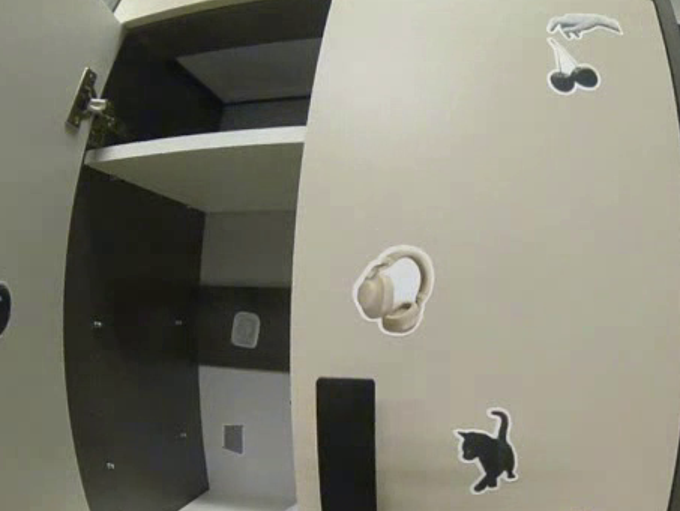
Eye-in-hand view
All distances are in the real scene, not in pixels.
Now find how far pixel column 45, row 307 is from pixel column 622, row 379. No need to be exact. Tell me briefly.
Roughly 0.48 m in a straight line.
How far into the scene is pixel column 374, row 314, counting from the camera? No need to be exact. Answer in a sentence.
It's 0.29 m away.
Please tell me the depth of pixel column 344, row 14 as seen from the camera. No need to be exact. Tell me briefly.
0.34 m or so.
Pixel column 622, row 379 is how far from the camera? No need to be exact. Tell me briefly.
0.26 m.
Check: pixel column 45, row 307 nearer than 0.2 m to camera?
no
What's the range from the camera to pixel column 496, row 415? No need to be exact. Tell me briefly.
About 0.27 m from the camera.
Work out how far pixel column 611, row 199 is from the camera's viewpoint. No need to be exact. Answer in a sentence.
It's roughly 0.27 m from the lens.
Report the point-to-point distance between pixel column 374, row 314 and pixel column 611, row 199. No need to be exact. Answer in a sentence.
It's about 0.18 m.
